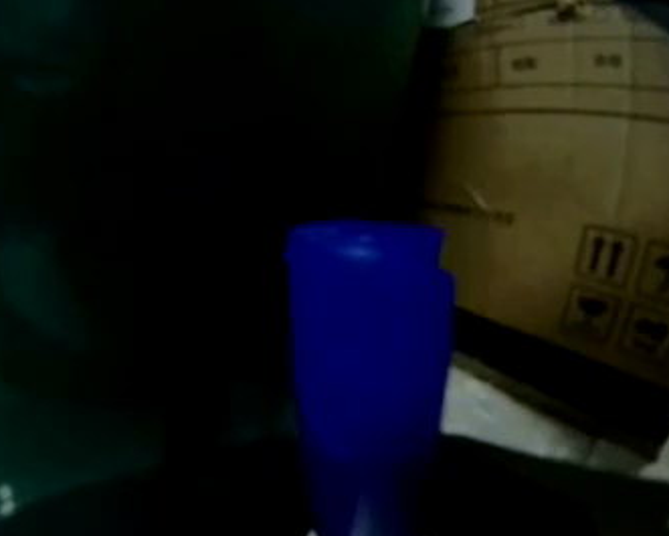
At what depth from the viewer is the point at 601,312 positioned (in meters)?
0.19

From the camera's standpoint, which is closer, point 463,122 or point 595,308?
point 595,308

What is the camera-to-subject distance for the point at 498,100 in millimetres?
221

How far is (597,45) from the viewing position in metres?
0.15

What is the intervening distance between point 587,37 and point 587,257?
0.556 ft

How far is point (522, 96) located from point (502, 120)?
0.03 m

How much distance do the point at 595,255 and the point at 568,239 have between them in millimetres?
24

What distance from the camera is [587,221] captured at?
0.19m

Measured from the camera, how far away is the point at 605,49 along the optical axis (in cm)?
14.4

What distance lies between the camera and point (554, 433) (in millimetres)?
200

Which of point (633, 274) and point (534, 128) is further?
point (534, 128)

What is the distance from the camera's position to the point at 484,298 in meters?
0.27

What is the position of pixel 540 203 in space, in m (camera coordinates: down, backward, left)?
(-0.055, -0.214, -0.166)

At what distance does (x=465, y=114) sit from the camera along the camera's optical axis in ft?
0.81

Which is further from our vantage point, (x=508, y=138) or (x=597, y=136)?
(x=508, y=138)

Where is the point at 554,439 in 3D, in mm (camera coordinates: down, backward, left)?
(144, -195, -183)

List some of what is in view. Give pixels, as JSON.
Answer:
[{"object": "bottle", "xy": [364, 395]}]

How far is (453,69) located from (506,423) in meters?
0.33
